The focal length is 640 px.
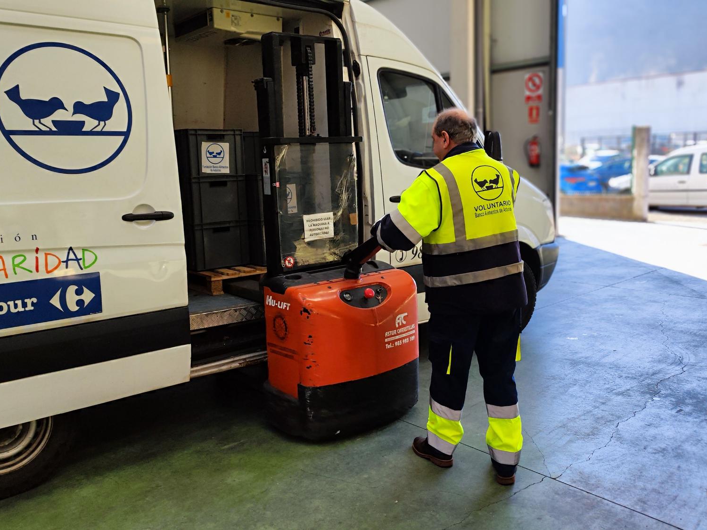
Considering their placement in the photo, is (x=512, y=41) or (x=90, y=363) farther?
(x=512, y=41)

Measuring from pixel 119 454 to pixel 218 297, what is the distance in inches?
41.6

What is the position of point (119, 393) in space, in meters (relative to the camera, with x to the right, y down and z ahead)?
(-1.12, 0.61, 3.05)

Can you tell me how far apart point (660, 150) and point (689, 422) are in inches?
845

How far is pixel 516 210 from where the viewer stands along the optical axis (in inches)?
197

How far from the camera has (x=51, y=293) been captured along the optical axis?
2814 mm

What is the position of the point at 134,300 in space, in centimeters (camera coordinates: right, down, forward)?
(-104, 17, 305)

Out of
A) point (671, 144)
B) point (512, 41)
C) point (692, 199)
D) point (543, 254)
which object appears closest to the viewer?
point (543, 254)

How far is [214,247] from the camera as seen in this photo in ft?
14.4

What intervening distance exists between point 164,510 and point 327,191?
1875 mm

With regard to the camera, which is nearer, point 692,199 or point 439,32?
point 439,32

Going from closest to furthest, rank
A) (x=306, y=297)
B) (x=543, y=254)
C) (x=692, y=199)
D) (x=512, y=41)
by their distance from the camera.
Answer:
(x=306, y=297) → (x=543, y=254) → (x=512, y=41) → (x=692, y=199)

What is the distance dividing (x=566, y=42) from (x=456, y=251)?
29.6 ft

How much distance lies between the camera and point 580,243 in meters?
10.8

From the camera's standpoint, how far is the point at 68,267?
112 inches

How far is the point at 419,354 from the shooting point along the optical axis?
518cm

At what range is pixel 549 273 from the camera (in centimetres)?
545

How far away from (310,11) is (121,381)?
7.95ft

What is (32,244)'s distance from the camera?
2758 millimetres

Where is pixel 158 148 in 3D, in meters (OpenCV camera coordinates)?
(-0.95, -0.57, 3.13)

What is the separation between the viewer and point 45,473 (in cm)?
310

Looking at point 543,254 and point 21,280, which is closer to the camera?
point 21,280

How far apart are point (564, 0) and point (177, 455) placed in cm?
993
